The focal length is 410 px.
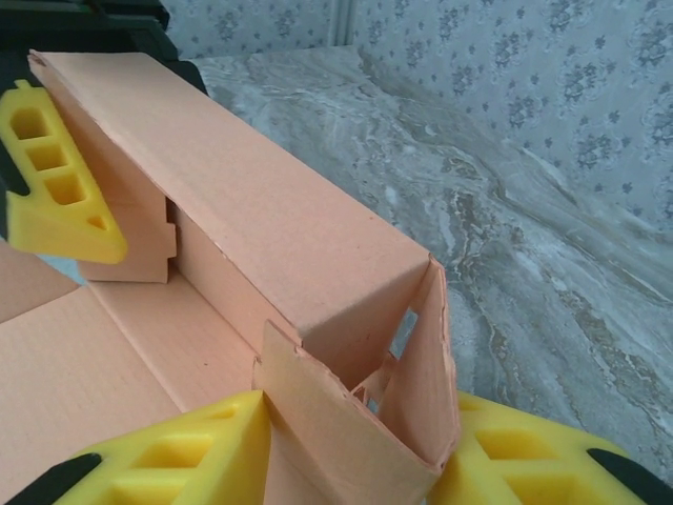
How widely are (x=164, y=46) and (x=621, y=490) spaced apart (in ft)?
0.673

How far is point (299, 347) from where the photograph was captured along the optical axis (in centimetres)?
7.3

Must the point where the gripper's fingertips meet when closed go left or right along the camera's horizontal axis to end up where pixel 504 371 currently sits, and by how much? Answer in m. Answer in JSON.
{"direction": "right", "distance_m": 0.122}

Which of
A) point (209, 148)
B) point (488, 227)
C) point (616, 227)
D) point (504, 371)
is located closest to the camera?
point (209, 148)

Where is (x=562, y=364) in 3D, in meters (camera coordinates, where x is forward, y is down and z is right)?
(0.314, 0.086, 0.173)

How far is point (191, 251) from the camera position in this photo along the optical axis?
0.596ft

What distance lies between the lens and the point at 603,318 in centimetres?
35.4

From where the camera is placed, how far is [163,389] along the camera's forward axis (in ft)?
0.523

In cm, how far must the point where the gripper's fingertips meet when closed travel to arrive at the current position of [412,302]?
2.9

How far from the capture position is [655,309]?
37.0 centimetres

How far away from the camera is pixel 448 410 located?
68mm

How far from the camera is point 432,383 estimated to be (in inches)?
3.09

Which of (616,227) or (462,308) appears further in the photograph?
(616,227)

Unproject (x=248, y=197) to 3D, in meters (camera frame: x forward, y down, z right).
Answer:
(0.095, -0.013, -0.021)

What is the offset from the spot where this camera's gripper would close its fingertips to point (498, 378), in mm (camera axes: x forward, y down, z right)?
(205, 56, 117)

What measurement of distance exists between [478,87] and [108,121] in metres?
0.624

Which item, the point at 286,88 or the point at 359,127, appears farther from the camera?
the point at 286,88

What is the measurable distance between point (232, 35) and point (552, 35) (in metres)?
0.516

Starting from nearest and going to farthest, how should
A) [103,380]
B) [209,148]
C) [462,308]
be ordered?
[209,148] < [103,380] < [462,308]

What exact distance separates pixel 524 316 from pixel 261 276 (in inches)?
12.64

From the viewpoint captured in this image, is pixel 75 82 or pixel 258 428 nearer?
pixel 258 428

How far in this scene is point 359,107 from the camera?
60.3 cm

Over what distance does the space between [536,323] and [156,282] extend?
0.969ft

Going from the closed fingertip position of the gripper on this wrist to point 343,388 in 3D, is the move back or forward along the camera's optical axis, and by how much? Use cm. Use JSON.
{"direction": "back", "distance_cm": 2.6}

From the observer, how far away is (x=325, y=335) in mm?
77

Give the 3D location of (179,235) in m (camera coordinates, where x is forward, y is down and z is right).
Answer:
(0.183, -0.008, -0.071)

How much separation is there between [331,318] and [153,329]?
0.426ft
